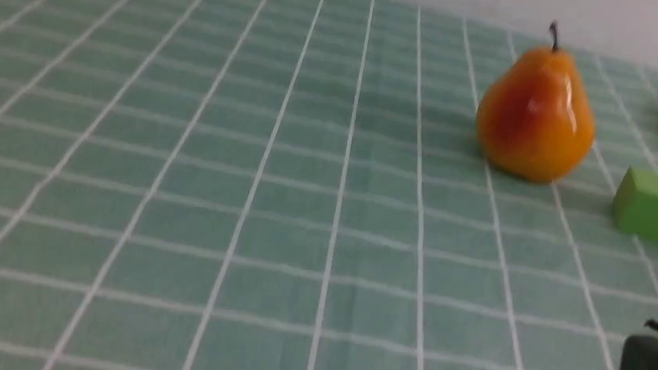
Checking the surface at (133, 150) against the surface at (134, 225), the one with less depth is the surface at (134, 225).
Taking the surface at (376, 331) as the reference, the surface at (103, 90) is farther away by 126 millimetres.
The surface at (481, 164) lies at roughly 469 millimetres from the camera.
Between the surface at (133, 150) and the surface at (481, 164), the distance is 219 millimetres.
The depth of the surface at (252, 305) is 312 millimetres.
